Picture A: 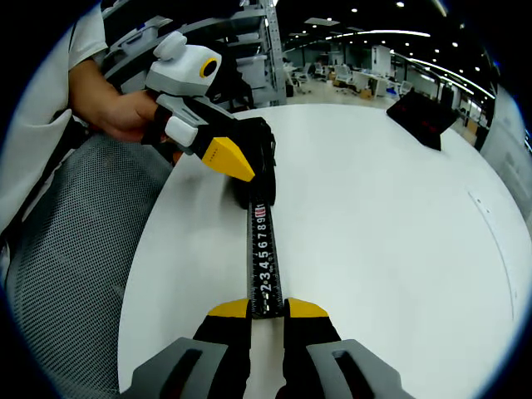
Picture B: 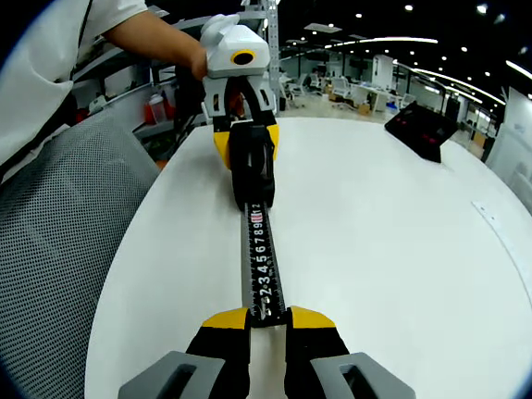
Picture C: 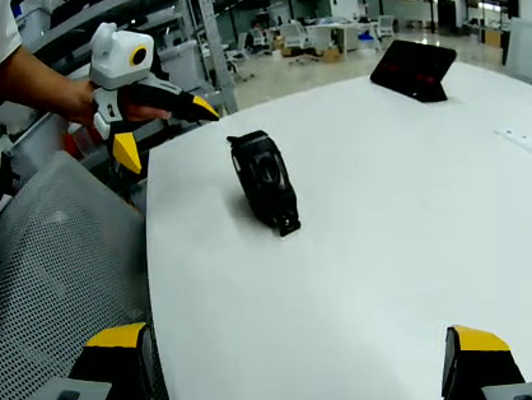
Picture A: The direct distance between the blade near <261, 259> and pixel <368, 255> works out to 102 mm.
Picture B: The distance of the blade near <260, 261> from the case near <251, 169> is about 93 mm.
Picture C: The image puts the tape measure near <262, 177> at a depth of 270 mm.
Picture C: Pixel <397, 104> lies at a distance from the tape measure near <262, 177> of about 378 mm.
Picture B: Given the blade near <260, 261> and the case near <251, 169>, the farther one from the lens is the case.
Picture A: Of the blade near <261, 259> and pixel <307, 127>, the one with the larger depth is pixel <307, 127>.
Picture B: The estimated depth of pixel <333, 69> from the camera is 4746 mm.
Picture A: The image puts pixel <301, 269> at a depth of 147 mm.
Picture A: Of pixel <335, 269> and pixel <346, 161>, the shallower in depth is pixel <335, 269>.
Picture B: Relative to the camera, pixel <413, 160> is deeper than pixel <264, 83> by 85 mm.
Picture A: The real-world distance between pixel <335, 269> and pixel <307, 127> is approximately 309 mm.
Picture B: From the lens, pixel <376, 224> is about 194 mm away.
